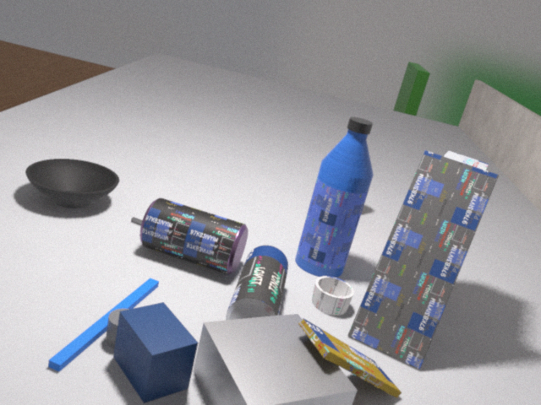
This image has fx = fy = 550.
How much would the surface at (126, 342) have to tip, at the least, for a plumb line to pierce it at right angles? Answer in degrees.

90

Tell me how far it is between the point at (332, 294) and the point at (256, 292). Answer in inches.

6

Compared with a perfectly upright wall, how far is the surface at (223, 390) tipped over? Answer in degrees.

0

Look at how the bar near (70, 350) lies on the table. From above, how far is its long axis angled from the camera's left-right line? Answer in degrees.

71

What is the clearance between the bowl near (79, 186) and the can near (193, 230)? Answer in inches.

3

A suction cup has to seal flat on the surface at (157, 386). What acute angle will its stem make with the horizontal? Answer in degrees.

0

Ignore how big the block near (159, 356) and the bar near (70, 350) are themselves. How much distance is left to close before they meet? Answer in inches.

1

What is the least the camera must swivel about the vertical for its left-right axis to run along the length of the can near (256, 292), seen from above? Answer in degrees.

83

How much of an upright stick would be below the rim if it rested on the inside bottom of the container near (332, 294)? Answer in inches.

1

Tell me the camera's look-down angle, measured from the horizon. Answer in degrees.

22

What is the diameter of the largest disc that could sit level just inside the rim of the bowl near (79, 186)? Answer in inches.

4

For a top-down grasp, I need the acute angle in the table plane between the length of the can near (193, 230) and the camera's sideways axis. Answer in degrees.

14

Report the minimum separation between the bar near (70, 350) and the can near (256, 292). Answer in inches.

3

